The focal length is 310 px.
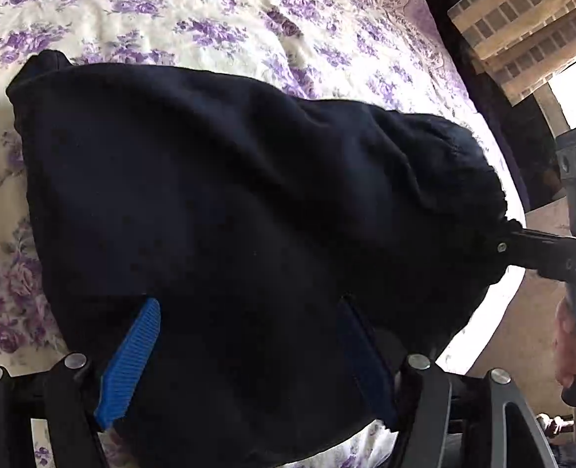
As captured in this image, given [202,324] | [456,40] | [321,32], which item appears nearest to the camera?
[202,324]

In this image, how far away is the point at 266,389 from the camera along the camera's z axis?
0.13 meters

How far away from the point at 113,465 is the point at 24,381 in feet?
0.35

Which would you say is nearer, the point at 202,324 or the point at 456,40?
the point at 202,324

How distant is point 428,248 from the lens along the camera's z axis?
0.532 feet

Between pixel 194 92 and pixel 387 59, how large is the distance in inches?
15.14

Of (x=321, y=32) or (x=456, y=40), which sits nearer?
(x=321, y=32)

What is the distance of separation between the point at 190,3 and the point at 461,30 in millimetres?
670

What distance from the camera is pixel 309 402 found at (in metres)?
0.14

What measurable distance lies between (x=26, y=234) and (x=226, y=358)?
130mm

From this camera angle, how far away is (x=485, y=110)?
2.154 feet

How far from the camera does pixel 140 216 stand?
0.12m

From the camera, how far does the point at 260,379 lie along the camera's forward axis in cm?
13.3

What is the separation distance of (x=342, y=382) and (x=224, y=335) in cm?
6.6

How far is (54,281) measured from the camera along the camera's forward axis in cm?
10.5

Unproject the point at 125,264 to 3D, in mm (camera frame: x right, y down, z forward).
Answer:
(-68, 14, 115)

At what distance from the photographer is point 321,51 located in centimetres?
30.6

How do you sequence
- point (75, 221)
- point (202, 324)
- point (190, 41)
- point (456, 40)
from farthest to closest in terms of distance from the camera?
1. point (456, 40)
2. point (190, 41)
3. point (202, 324)
4. point (75, 221)

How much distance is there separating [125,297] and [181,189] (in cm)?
5.5

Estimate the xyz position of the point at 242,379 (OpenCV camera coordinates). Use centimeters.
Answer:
(-1.9, 6.9, 13.1)

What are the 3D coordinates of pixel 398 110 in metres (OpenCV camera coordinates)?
(0.147, -0.157, 0.354)

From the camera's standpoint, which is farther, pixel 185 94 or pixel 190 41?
pixel 190 41

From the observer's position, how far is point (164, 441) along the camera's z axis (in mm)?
110
